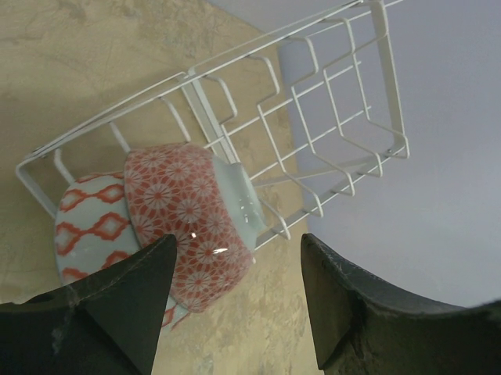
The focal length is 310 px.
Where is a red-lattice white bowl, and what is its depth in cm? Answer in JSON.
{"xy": [90, 226], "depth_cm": 14.4}
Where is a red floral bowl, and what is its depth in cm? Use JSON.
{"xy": [188, 219], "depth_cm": 14.7}
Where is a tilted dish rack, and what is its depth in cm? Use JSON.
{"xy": [389, 78], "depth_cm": 29.3}
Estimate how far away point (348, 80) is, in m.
0.56
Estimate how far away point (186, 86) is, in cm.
33.9
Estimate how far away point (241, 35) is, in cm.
46.2
